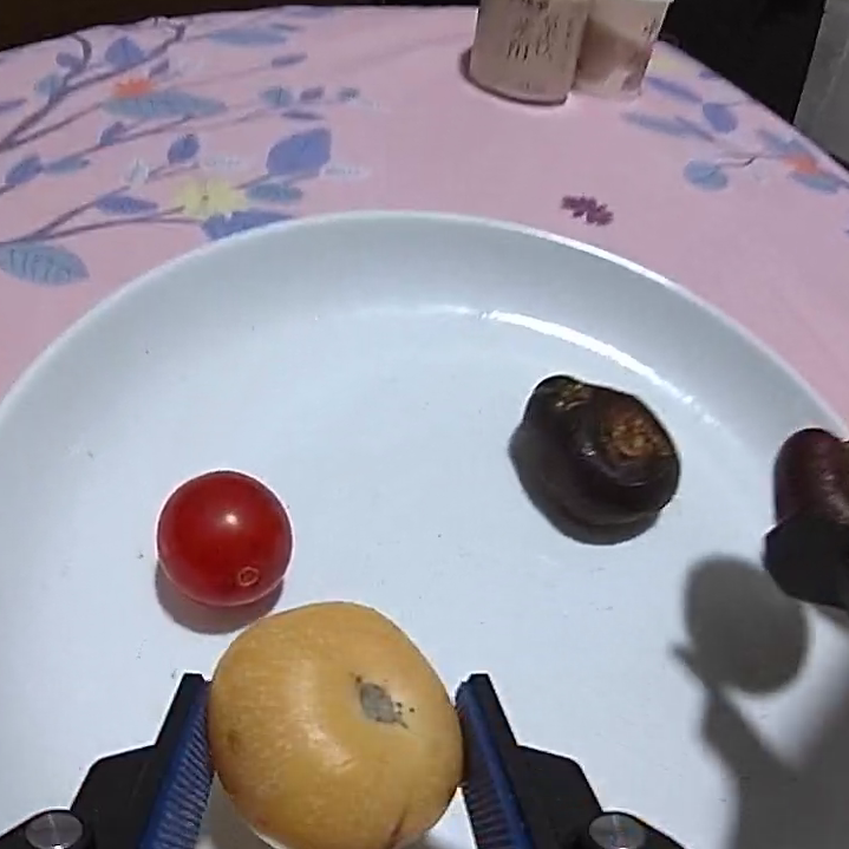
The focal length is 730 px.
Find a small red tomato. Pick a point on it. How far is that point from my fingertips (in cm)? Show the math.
Where the fingertips would meet: at (331, 706), depth ≈ 13.1 cm
Small red tomato: at (222, 524), depth ≈ 15.3 cm
Ahead = object depth − fingertip depth = 15.3 − 13.1 = 2.2 cm
Right of the fingertips ≈ -2.3 cm
Down from the fingertips ≈ -3.3 cm
Distance = √(ahead² + right² + down²) = √(2.2² + (-2.3)² + (-3.3)²) = 4.6 cm
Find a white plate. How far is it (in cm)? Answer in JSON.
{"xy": [359, 359], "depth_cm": 21.8}
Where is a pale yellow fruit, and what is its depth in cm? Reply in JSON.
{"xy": [333, 732], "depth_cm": 10.2}
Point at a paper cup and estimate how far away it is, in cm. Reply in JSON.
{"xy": [628, 7], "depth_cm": 33.8}
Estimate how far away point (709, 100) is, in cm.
41.6
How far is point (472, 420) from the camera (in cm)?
21.1
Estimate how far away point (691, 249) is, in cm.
29.8
